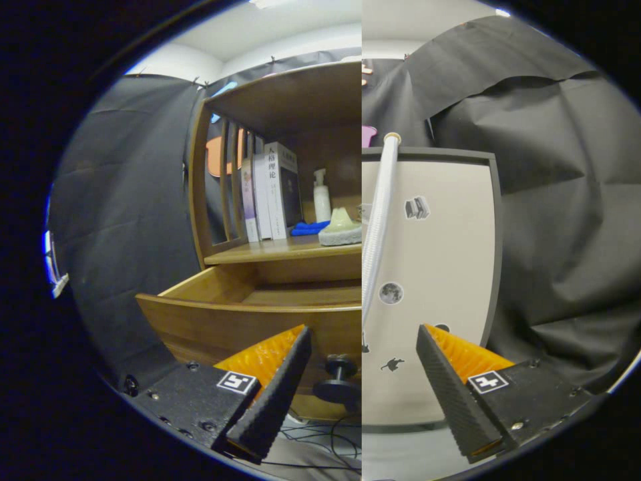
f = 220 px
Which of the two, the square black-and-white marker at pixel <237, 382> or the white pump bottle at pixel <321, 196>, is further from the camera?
the white pump bottle
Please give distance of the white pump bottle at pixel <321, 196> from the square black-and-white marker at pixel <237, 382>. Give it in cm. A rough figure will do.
57 cm
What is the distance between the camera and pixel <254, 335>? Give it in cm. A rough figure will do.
15 cm
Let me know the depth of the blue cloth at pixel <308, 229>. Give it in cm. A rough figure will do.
52 cm
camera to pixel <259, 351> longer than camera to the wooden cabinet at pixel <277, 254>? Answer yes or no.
no
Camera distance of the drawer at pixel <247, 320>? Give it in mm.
153 mm
